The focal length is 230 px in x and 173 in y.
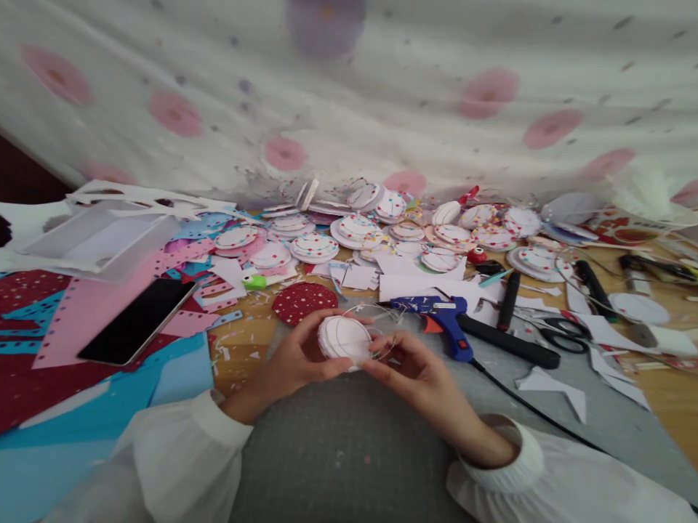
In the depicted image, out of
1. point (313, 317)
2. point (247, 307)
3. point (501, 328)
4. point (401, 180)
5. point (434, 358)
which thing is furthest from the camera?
point (401, 180)

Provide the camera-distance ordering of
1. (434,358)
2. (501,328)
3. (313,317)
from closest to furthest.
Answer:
(434,358), (313,317), (501,328)

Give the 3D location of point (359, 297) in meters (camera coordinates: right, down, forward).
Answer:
(0.016, 0.075, 0.370)

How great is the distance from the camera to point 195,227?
1.486ft

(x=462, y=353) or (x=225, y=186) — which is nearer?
(x=462, y=353)

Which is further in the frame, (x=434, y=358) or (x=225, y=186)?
(x=225, y=186)

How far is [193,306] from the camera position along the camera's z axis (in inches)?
13.60

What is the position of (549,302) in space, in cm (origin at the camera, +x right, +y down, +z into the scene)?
(31.7, 8.6, 38.0)

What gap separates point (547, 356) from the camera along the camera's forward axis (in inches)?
11.64

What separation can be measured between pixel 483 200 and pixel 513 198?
0.195 feet

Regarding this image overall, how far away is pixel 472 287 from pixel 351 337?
0.784ft

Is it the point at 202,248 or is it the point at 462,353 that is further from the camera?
the point at 202,248

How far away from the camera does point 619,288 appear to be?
1.398 feet

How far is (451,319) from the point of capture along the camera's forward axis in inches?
12.23

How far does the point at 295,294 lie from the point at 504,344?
305 millimetres

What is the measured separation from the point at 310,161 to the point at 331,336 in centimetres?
40.8

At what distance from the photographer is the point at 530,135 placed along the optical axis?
0.404m

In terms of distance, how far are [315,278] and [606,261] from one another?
0.550 meters

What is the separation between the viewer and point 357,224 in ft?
1.336

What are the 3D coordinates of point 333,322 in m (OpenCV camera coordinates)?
(-0.018, 0.090, 0.254)

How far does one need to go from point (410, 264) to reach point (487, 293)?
0.131m

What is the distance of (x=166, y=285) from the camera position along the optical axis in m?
0.678

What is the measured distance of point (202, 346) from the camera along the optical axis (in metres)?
0.304
